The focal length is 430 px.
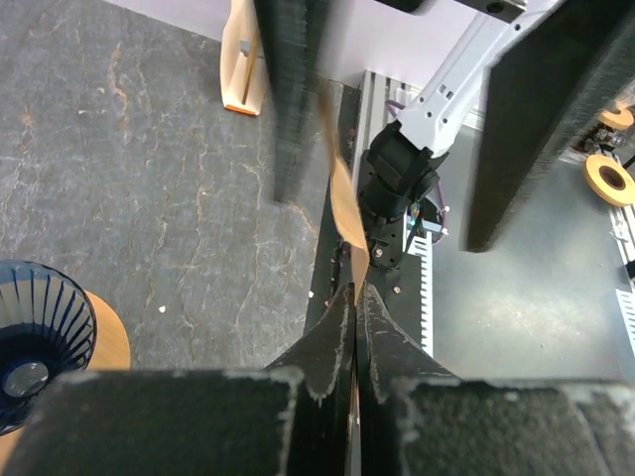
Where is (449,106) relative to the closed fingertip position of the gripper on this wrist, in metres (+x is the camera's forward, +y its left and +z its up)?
(0.292, -0.126, 0.158)

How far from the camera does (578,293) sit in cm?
62.7

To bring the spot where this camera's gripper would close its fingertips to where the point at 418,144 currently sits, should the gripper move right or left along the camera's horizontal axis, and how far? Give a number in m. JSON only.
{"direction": "right", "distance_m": 0.099}

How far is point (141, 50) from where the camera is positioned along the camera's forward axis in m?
0.654

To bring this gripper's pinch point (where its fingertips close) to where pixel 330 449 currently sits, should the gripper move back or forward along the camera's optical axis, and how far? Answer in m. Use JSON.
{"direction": "back", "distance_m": 0.094}

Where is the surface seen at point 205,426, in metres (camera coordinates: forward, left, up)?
(0.032, 0.008, -0.014)

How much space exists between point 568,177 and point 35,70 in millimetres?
871

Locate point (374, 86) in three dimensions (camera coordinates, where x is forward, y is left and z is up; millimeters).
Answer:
(763, -104, 272)

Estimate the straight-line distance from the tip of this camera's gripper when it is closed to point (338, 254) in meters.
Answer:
0.409

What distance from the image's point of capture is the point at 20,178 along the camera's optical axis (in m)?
0.499

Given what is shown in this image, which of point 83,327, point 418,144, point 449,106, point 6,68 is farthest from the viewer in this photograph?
point 6,68

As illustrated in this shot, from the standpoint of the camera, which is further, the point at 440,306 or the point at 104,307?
the point at 440,306

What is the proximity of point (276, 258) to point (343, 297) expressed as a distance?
1.331ft

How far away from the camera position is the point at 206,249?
1.676ft

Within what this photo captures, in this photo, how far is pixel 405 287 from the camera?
1.797 ft

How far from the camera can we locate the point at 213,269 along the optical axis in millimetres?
499

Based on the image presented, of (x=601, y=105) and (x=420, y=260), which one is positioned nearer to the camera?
(x=601, y=105)

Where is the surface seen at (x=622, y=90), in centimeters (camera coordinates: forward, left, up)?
(10.5, -8.1, 3.9)

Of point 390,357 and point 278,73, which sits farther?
point 278,73

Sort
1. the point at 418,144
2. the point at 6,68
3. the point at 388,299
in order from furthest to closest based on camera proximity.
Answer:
the point at 6,68
the point at 388,299
the point at 418,144

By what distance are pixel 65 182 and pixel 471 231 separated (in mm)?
501

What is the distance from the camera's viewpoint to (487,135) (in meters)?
0.139

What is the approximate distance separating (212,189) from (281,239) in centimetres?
10.7

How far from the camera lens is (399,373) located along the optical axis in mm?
73

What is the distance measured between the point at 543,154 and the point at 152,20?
0.736 m

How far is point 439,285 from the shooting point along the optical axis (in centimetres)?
56.4

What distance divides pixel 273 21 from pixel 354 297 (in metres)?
0.075
